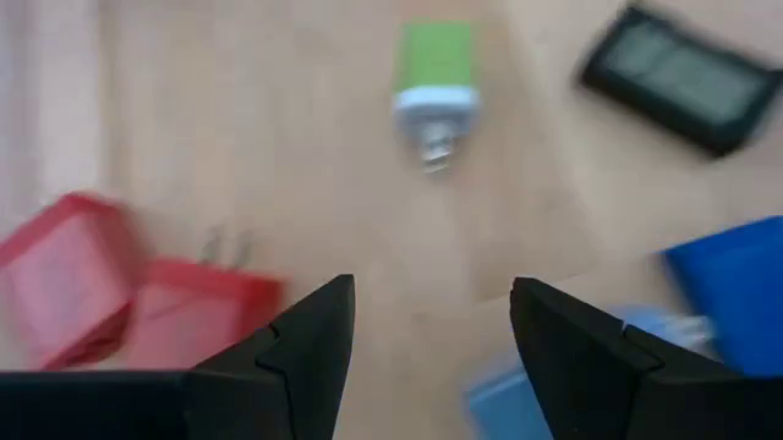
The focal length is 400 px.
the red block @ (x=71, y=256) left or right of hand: left
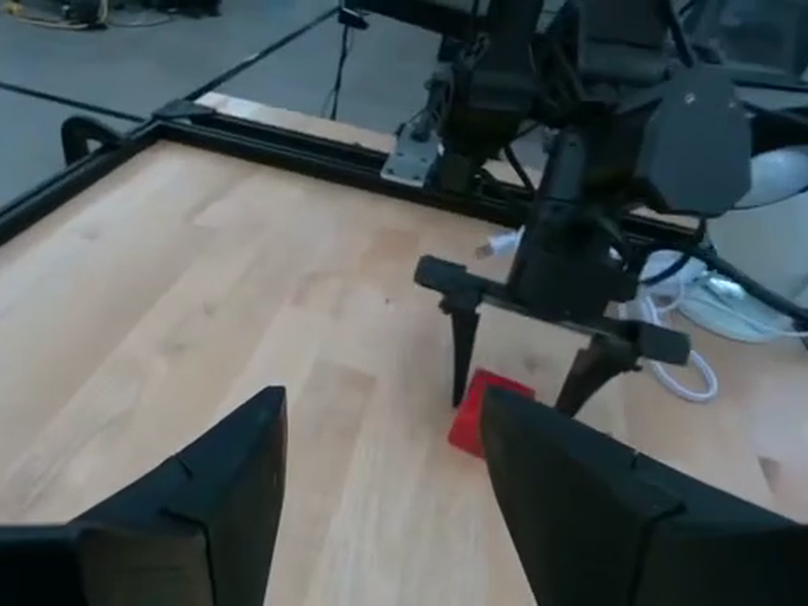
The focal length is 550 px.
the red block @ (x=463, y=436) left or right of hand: right
